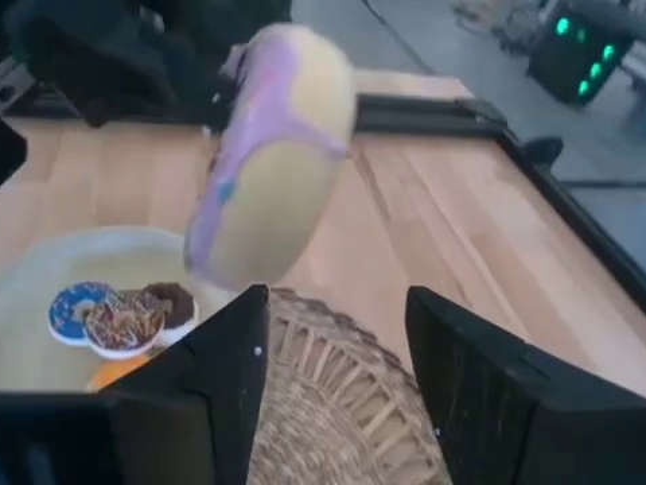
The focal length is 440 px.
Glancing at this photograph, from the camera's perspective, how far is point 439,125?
0.628 metres

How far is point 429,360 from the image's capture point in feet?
0.297

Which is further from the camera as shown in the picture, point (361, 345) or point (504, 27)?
point (504, 27)

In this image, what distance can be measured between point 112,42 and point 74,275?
24.8 centimetres

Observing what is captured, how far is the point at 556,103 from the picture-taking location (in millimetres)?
3080

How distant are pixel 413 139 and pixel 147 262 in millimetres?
409

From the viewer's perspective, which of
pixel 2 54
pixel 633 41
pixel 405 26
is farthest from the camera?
pixel 405 26

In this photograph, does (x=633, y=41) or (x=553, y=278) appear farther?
(x=633, y=41)

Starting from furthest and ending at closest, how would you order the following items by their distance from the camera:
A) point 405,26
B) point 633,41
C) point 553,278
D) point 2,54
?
point 405,26, point 633,41, point 553,278, point 2,54

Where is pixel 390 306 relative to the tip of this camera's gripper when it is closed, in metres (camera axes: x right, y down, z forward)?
(0.058, 0.039, 0.287)

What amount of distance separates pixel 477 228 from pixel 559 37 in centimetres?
331.1

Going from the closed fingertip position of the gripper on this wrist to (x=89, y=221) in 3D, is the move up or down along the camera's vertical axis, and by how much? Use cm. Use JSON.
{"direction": "up", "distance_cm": 3.8}

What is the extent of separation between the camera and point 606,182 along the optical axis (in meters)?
2.485

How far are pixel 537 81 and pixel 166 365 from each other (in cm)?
378.1

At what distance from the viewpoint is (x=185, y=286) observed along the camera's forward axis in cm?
33.6

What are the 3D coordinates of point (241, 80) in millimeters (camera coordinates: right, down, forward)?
(-28, -55, 147)

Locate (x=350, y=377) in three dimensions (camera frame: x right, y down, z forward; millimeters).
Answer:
(20, 103, 337)

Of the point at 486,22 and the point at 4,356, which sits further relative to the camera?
the point at 486,22

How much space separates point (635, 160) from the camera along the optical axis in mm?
2726

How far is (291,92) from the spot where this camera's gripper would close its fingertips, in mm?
68

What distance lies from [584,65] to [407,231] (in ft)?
10.593

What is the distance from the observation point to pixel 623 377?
0.402 metres

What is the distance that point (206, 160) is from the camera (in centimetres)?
48.3

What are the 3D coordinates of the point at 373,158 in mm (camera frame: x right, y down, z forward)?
(63, -106, 559)

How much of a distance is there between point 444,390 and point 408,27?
3913mm

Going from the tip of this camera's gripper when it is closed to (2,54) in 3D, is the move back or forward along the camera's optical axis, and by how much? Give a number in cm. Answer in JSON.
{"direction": "forward", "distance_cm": 3.2}

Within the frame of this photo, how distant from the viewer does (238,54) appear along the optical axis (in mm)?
154
